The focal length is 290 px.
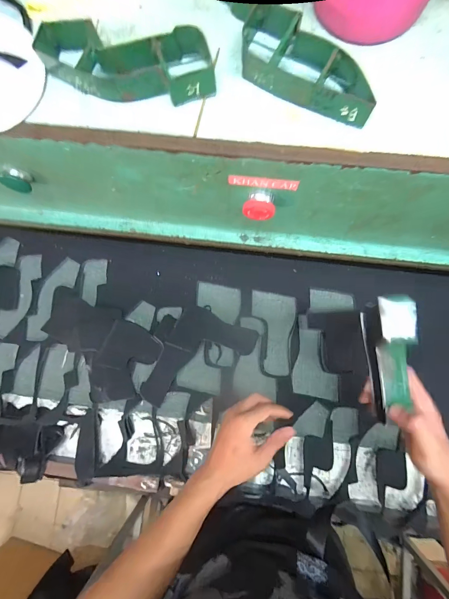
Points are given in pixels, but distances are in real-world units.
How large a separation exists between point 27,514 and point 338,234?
2113 mm

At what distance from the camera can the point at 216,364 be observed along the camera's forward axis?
1.815 feet

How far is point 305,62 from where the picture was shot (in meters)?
0.296

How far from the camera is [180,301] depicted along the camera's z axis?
57.2 cm

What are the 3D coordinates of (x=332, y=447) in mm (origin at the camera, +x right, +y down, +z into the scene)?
(197, 270, 531)

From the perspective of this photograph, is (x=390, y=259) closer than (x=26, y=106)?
No

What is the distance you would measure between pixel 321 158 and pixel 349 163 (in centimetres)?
2.9

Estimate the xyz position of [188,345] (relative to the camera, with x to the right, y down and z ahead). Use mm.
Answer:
(-68, 87, 552)

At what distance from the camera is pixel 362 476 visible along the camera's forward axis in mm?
541

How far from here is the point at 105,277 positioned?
58.3 cm

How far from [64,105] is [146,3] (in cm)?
14.9

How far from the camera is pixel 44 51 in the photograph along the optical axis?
0.952 ft

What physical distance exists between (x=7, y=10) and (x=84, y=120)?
0.167 metres

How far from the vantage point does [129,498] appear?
5.065 feet

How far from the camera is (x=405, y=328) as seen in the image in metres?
0.331

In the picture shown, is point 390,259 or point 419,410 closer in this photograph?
point 419,410

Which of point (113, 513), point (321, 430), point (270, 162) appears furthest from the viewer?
point (113, 513)

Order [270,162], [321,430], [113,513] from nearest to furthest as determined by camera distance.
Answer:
[270,162] → [321,430] → [113,513]

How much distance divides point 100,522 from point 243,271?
64.89 inches

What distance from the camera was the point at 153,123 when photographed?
0.303 m

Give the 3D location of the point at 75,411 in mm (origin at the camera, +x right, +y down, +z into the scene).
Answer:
(-293, 221, 575)

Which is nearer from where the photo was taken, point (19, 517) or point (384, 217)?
point (384, 217)

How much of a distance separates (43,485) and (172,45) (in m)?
2.011
